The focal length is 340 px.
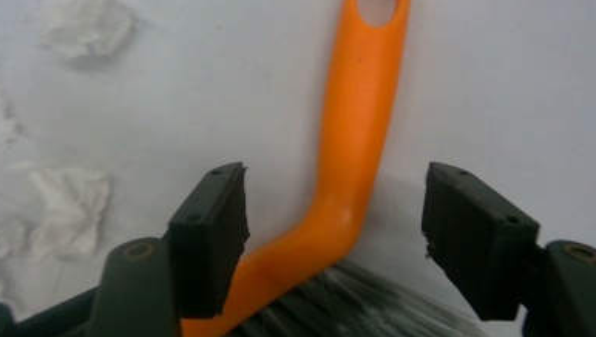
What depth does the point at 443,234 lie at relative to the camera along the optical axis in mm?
87

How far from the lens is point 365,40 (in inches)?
4.35

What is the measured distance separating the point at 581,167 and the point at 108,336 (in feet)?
0.506

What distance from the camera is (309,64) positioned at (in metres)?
0.128

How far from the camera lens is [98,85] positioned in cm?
13.2

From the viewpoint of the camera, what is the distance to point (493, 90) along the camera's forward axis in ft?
0.407

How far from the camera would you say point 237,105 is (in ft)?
0.424

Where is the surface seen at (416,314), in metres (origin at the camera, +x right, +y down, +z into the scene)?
(0.044, 0.054, 0.122)

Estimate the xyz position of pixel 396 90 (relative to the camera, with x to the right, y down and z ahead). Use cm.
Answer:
(3.4, -2.7, 11.5)

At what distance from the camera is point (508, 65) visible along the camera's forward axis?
0.124 m

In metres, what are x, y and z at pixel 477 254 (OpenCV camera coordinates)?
(0.040, 0.019, 0.074)

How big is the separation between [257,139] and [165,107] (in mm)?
38

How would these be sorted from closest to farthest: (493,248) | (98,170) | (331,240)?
1. (493,248)
2. (331,240)
3. (98,170)

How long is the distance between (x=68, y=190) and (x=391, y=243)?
0.122m

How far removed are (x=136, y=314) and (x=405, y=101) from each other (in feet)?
0.360

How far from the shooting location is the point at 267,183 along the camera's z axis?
129 mm

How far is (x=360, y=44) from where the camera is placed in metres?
0.111

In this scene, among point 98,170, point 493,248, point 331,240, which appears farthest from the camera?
point 98,170

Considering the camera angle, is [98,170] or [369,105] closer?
[369,105]

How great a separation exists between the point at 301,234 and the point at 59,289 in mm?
101

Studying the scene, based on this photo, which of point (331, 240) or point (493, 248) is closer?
point (493, 248)

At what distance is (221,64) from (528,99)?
0.117 m
